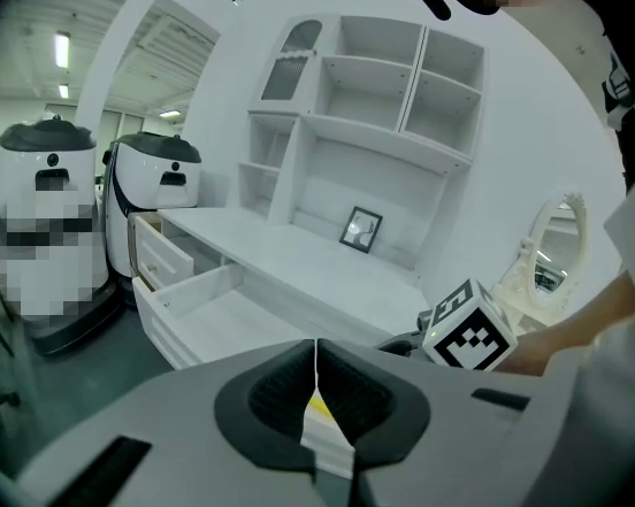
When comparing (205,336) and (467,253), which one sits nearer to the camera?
(205,336)

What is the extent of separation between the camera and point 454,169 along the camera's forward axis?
1.917ft

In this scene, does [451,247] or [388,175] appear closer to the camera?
[451,247]

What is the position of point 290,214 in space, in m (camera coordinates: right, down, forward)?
(-0.151, -0.219, 0.951)

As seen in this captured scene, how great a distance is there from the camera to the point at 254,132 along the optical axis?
0.782 meters

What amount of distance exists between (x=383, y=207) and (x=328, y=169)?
36.2 centimetres

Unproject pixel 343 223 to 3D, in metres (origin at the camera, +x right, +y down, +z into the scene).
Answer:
(0.140, -0.163, 0.930)

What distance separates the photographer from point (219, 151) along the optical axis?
1122 millimetres

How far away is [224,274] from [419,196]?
0.909 metres

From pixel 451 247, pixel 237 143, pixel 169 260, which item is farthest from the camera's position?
pixel 237 143

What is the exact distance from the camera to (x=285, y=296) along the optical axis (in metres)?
0.482

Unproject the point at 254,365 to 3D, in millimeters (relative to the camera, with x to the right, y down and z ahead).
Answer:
(-30, 53, 71)

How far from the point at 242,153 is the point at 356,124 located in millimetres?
577

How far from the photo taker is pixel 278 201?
31.18 inches

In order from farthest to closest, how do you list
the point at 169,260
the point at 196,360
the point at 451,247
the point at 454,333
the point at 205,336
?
the point at 451,247
the point at 169,260
the point at 205,336
the point at 196,360
the point at 454,333

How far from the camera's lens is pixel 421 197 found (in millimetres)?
783

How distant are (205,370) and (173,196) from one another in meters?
1.222

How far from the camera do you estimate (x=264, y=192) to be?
1.037 m

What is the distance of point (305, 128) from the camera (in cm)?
71.5

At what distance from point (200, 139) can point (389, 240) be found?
5.483 ft

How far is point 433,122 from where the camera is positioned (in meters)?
0.662

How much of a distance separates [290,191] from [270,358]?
858mm

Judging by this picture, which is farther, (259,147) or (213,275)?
(259,147)
